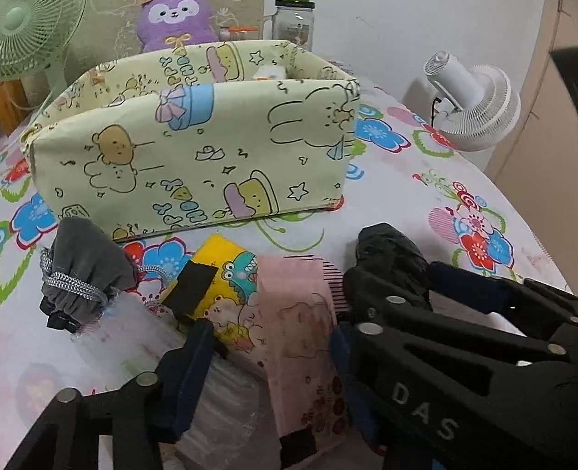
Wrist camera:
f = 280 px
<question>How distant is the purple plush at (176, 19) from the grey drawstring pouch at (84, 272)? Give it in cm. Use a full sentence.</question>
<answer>distance from the grey drawstring pouch at (84, 272) to the purple plush at (176, 19) is roughly 46.2 cm</answer>
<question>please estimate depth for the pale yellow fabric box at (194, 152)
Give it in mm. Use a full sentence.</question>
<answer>Looking through the camera, the pale yellow fabric box at (194, 152) is about 137 mm away.</answer>
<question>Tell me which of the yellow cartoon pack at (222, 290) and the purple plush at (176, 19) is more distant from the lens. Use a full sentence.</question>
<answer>In this photo, of the yellow cartoon pack at (222, 290) and the purple plush at (176, 19), the more distant one is the purple plush.</answer>
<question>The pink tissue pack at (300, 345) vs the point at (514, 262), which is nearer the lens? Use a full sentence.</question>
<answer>Depth-wise, of the pink tissue pack at (300, 345) and the point at (514, 262), the nearer is the pink tissue pack at (300, 345).</answer>
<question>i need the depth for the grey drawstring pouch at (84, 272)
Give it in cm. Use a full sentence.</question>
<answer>The distance from the camera to the grey drawstring pouch at (84, 272) is 12.1 cm.</answer>
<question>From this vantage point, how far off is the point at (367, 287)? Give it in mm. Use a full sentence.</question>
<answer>The camera is separated from the point at (367, 287) by 121 mm.</answer>
